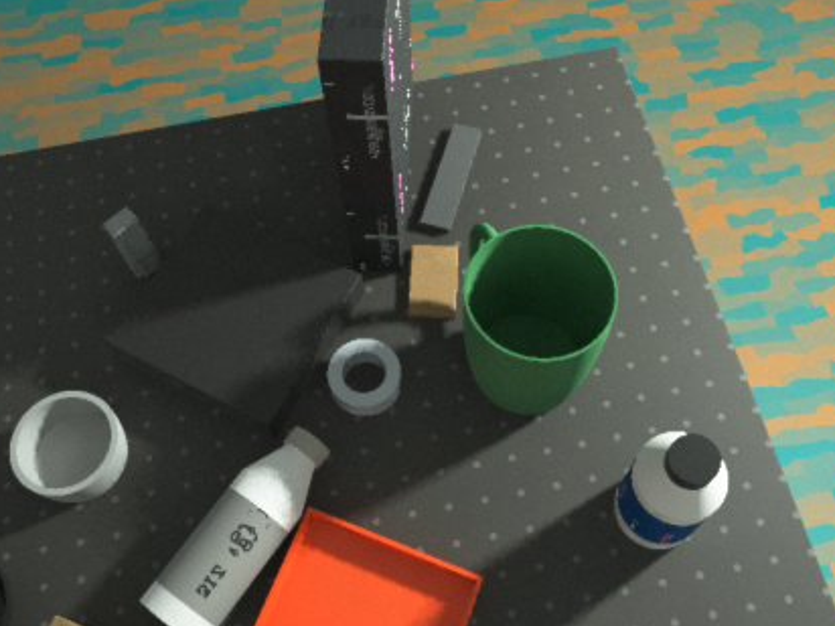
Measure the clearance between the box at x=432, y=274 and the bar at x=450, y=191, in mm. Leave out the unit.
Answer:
15
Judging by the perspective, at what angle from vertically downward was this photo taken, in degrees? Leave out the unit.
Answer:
26
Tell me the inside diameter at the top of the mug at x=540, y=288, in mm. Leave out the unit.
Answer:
92
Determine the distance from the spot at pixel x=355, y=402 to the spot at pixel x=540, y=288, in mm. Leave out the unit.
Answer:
155
